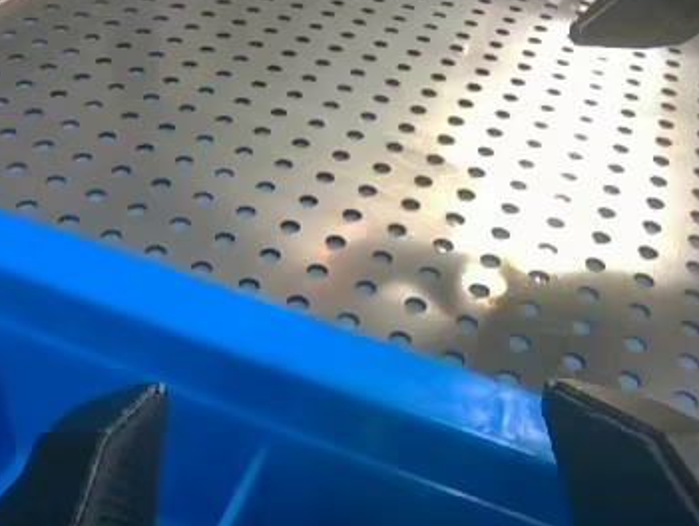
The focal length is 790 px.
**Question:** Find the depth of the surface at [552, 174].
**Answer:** About 0.292 m.

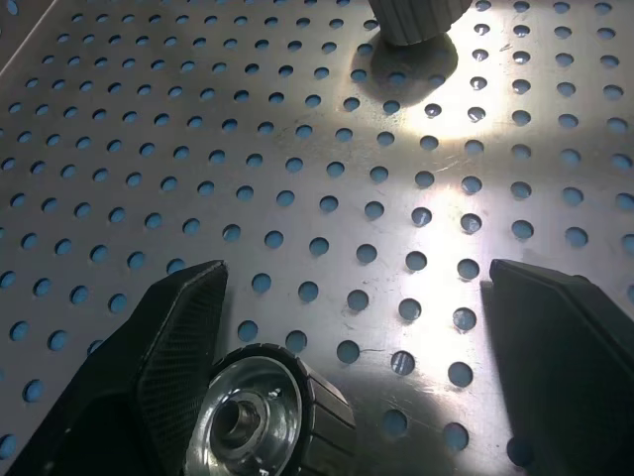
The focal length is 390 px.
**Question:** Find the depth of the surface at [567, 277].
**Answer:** About 0.080 m.

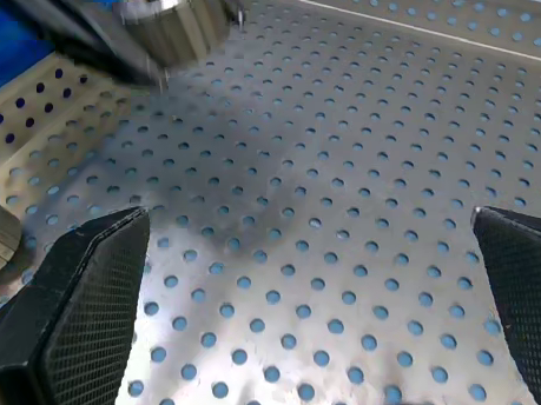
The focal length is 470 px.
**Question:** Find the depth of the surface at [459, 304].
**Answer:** About 0.210 m.

